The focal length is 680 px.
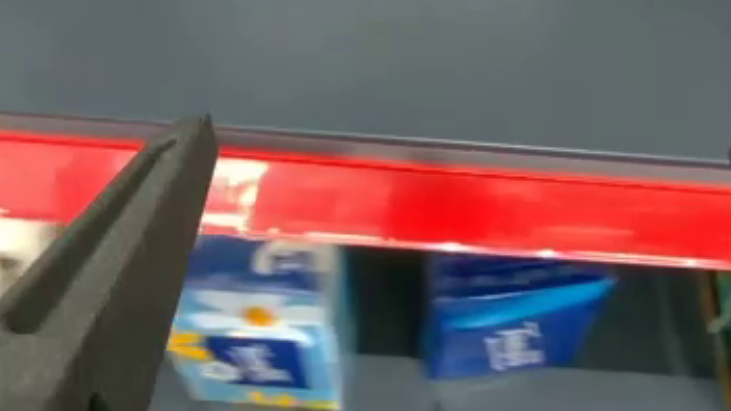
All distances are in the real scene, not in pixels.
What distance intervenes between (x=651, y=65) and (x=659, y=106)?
0.094ft

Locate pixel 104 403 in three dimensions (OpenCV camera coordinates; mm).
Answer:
(-31, 24, 86)

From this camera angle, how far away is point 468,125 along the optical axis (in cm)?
29.3

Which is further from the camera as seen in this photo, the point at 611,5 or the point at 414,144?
the point at 611,5

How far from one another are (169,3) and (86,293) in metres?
0.292

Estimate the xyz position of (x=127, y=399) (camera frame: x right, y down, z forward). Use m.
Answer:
(-0.030, 0.025, 0.092)

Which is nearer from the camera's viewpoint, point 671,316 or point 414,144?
point 414,144

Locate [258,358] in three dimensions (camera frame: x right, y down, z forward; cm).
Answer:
(-8.5, 12.3, 57.3)

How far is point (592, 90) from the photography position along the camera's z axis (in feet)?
1.005

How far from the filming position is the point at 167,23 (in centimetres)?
33.8

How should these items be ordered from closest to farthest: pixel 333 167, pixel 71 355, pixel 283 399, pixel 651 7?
pixel 71 355, pixel 333 167, pixel 651 7, pixel 283 399

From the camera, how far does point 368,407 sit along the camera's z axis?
25.67 inches

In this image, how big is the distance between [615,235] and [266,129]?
6.01 inches

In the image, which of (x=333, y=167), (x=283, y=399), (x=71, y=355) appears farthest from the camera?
(x=283, y=399)

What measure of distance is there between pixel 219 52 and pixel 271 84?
3.4 centimetres

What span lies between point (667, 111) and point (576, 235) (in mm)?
76

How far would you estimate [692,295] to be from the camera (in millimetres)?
704

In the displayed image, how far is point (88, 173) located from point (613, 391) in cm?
53.7

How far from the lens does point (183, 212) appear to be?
114 mm

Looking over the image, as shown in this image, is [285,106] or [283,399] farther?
[283,399]

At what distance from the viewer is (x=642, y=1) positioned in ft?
1.137

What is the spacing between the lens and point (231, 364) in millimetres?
589

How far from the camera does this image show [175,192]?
110 mm
